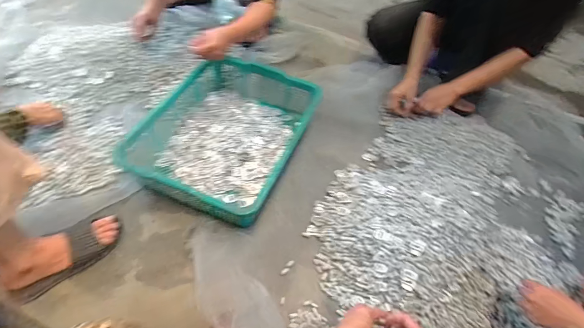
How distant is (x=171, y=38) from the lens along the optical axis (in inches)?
48.01

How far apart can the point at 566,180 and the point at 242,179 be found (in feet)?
2.914

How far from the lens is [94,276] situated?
2.282ft

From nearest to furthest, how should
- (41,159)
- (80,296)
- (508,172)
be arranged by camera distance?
(80,296) < (41,159) < (508,172)

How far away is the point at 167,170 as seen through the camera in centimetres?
86.7

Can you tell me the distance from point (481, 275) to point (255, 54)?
0.989m

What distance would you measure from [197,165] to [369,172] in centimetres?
46.7

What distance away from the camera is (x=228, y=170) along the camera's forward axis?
862mm

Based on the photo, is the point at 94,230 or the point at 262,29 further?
the point at 262,29

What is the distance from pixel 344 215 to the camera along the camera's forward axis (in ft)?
2.676

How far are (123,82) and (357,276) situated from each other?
91.2 centimetres

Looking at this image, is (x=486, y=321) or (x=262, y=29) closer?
(x=486, y=321)

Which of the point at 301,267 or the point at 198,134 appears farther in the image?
the point at 198,134

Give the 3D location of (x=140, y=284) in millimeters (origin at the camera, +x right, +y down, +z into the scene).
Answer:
(-316, 252, 692)

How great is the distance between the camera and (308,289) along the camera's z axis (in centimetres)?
71.6

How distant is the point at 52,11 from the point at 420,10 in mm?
1383

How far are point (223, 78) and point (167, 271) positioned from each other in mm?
614

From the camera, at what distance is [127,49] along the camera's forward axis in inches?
43.42

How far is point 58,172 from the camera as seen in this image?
0.848m

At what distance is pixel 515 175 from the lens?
36.76 inches

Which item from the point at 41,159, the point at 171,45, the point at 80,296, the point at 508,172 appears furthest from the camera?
the point at 171,45

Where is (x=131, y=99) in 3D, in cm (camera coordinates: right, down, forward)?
(-50.5, -20.2, 104.4)

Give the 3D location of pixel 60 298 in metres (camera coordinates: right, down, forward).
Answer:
(-0.460, 0.267, 0.659)
